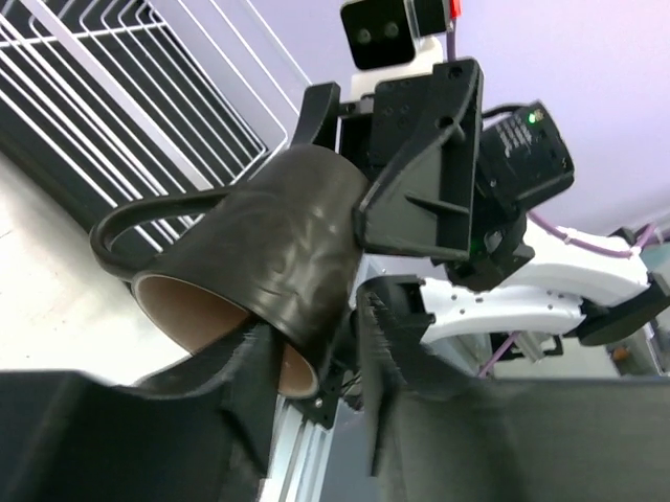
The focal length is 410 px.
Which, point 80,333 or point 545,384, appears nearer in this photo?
point 545,384

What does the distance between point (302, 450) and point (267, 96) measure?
451mm

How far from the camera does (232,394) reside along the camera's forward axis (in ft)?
0.227

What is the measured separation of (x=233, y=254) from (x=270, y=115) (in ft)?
1.622

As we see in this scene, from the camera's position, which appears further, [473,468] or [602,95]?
[602,95]

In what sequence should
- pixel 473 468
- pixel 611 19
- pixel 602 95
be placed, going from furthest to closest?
pixel 602 95 > pixel 611 19 > pixel 473 468

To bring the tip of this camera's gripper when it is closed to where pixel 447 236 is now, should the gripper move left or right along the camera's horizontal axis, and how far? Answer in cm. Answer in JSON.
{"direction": "right", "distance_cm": 6.0}

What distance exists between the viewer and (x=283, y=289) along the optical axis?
11.9 centimetres

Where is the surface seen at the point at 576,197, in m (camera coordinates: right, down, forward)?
(0.379, -0.092, 0.653)

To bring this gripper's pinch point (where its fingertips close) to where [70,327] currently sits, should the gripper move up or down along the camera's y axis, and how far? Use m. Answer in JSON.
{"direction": "down", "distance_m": 0.032}

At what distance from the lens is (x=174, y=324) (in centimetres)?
14.9

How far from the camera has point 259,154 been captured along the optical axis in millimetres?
549

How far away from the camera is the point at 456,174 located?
0.656 ft

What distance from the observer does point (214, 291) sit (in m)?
0.112

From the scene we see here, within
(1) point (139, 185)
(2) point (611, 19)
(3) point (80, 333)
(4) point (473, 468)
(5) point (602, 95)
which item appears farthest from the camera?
(5) point (602, 95)

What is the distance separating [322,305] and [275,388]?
3.2cm

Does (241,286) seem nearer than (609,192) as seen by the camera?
Yes

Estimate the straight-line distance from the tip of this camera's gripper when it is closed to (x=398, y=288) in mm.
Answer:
323

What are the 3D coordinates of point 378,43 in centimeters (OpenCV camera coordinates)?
(2.2, -12.6, 24.2)

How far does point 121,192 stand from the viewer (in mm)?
334

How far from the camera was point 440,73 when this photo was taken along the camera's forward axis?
0.669ft

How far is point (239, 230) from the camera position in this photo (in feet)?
0.417

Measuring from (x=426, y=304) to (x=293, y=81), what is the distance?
1.166ft

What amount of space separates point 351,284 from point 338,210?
26mm

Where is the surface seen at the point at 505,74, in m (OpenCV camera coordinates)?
(0.225, -0.247, 0.557)

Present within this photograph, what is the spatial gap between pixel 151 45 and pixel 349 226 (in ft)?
1.455

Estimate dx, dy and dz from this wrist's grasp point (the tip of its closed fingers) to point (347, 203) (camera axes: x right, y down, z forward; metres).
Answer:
(0.010, -0.043, 0.001)
